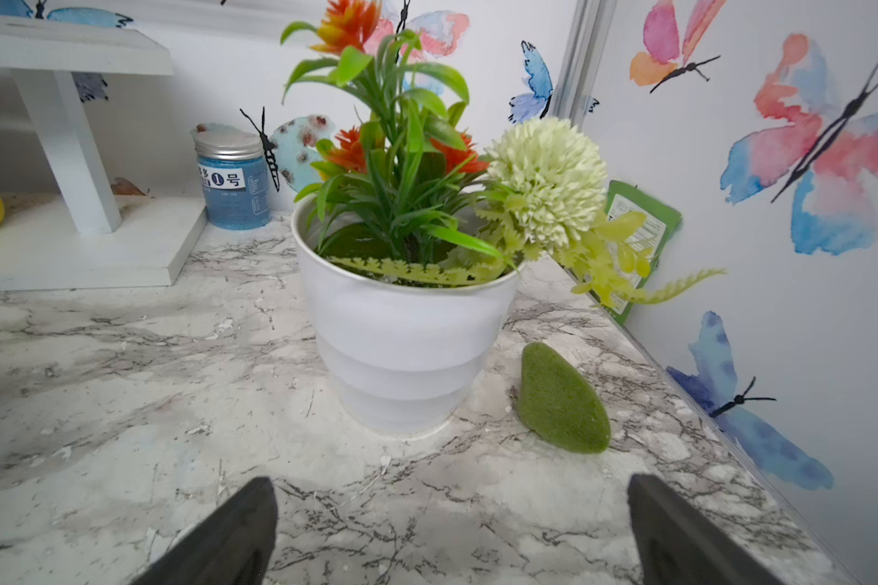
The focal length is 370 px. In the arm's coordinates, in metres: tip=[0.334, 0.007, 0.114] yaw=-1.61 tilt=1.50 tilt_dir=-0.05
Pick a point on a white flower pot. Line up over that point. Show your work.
White flower pot: pixel (398, 335)
Spot straight below the gripper: below the picture
Error right in the picture ≈ -0.020 m
Error up in the picture ≈ 0.078 m
Picture right, in the arm's axes = (cos(yaw), sin(yaw)) = (cos(-1.61), sin(-1.61)) = (-0.039, -0.999)
Picture up, in the arm's axes = (-sin(yaw), cos(yaw)) = (0.999, -0.039)
Move = error right × picture right + error up × picture up = -0.020 × (-0.039, -0.999) + 0.078 × (0.999, -0.039) = (0.079, 0.017) m
Target = tip + move = (0.334, 0.007) + (0.079, 0.017) = (0.413, 0.024) m
Distance to move = √(0.079² + 0.017²) = 0.081 m
Lined up already (within 0.02 m)? 0.081 ≥ 0.02, so no
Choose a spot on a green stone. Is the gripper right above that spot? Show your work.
Green stone: pixel (562, 399)
Spot straight below the gripper: below the picture
Error right in the picture ≈ 0.085 m
Error up in the picture ≈ 0.114 m
Picture right, in the arm's axes = (cos(yaw), sin(yaw)) = (cos(-1.61), sin(-1.61)) = (-0.039, -0.999)
Picture up, in the arm's axes = (-sin(yaw), cos(yaw)) = (0.999, -0.039)
Move = error right × picture right + error up × picture up = 0.085 × (-0.039, -0.999) + 0.114 × (0.999, -0.039) = (0.111, -0.089) m
Target = tip + move = (0.334, 0.007) + (0.111, -0.089) = (0.445, -0.082) m
Distance to move = √(0.111² + (-0.089)²) = 0.142 m
Lined up (within 0.02 m)? 0.142 ≥ 0.02, so no
